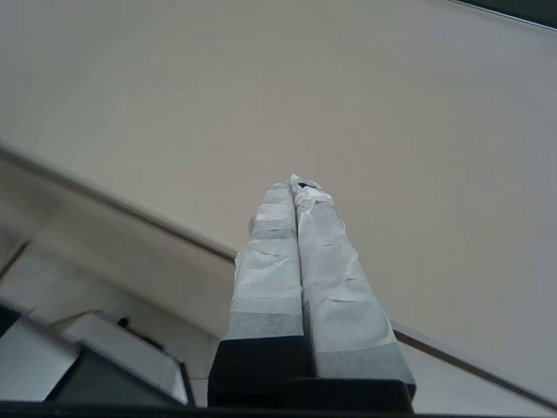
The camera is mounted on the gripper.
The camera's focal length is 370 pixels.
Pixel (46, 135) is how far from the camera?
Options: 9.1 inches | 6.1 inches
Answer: 9.1 inches
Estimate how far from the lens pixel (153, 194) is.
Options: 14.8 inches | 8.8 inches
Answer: 8.8 inches
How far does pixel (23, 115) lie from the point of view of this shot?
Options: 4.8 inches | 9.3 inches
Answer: 9.3 inches
